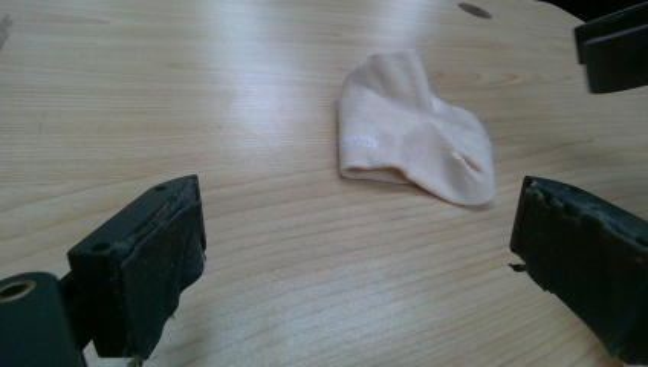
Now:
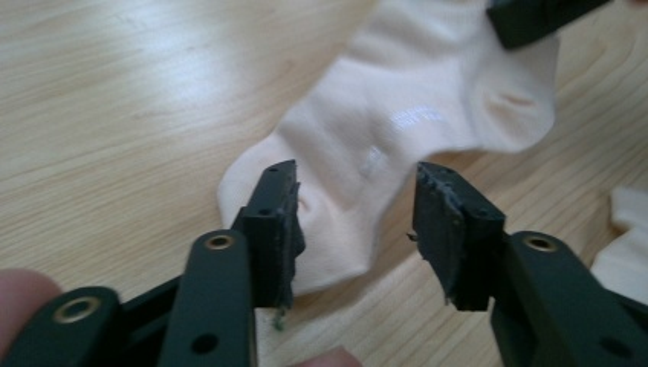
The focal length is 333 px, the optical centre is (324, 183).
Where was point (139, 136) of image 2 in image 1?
[343, 79]
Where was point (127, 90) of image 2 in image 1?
[333, 53]
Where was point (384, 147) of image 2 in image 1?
moved
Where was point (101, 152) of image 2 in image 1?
[320, 79]
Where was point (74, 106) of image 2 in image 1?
[301, 50]
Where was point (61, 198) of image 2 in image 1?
[299, 93]
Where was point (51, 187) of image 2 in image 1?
[292, 86]
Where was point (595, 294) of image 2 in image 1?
on the gripper
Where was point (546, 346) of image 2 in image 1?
on the gripper
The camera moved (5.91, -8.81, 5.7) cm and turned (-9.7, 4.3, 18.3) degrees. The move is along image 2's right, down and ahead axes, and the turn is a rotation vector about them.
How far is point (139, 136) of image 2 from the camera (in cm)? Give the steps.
Match in image 1: (343, 79)
Lens distortion: small
With the camera's turn undone = (343, 79) rotated by (9.7, -4.3, -18.3) degrees = (273, 17)
Parallax in x = 273 - 139 = 134 px
Pixels from centre = 273 - 324 = -51 px
Depth = (focal length × move right - pixels from centre × move ahead) / parallax = (333 × 5.91 - (-51) × 5.7) / 134 = (1968.03 - (-290.7)) / 134 = 2258.73 / 134 = 16.9 cm
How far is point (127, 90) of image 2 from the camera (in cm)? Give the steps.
Match in image 1: (333, 53)
Lens distortion: small
With the camera's turn undone = (333, 53) rotated by (9.7, -4.3, -18.3) degrees = (253, -9)
Parallax in x = 253 - 127 = 126 px
Pixels from centre = 253 - 324 = -71 px
Depth = (focal length × move right - pixels from centre × move ahead) / parallax = (333 × 5.91 - (-71) × 5.7) / 126 = (1968.03 - (-404.7)) / 126 = 2372.73 / 126 = 18.8 cm
